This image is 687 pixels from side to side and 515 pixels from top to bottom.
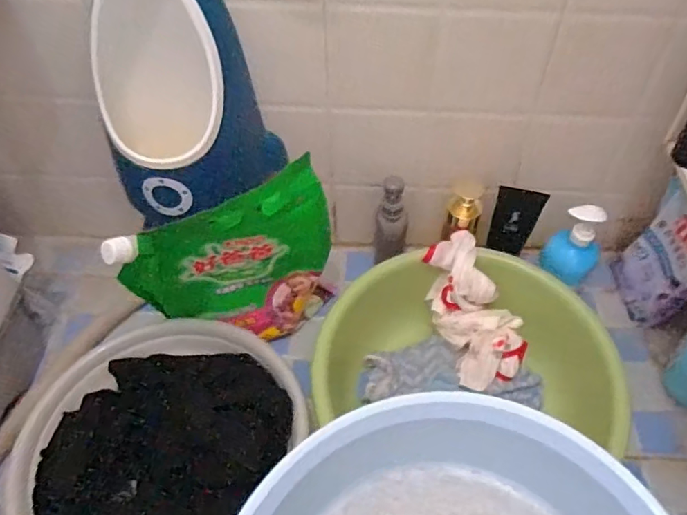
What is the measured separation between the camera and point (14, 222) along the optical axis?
3.118 feet

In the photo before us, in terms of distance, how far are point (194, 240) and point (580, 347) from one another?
56.3 centimetres

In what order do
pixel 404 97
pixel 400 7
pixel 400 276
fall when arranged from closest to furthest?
pixel 400 7, pixel 404 97, pixel 400 276

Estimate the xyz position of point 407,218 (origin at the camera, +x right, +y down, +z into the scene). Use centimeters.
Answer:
(10.6, -6.5, 88.5)

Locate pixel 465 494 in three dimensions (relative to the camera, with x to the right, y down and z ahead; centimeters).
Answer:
(12.4, 24.0, 53.6)

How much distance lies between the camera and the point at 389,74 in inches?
29.31

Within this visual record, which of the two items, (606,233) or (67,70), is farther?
(606,233)

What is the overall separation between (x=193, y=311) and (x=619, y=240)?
0.744 m

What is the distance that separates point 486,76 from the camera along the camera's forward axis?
736mm

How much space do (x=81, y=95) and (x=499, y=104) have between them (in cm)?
63.4

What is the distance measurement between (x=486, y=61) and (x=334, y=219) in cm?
38.1

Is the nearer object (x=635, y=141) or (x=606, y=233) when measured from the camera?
(x=635, y=141)

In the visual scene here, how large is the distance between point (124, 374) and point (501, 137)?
659 mm

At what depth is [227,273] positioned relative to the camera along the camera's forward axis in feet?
2.536

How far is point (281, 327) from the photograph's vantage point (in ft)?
2.887

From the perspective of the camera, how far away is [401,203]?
33.57 inches

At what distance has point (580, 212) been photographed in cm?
81.8

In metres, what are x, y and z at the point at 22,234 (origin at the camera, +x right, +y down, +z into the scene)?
(-0.550, -0.039, 0.963)

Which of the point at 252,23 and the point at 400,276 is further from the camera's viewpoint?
the point at 400,276

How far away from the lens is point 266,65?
742 millimetres

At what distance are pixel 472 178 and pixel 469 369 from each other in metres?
0.303

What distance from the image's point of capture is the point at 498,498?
0.530 meters

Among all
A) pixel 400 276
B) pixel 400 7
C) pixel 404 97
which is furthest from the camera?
pixel 400 276
